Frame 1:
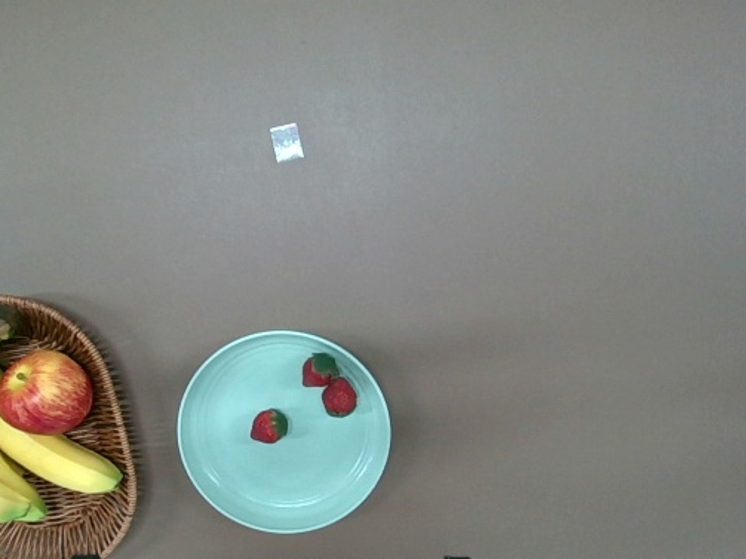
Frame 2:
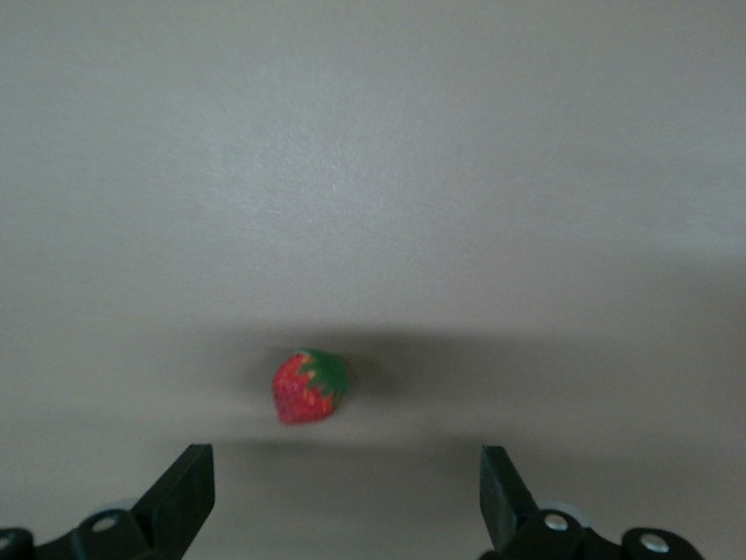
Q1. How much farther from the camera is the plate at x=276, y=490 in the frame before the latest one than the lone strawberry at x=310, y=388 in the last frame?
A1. 379 millimetres.

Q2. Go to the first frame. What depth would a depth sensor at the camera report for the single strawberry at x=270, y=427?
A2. Roughly 529 millimetres.

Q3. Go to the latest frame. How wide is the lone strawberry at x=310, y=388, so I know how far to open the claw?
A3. Roughly 34 millimetres.

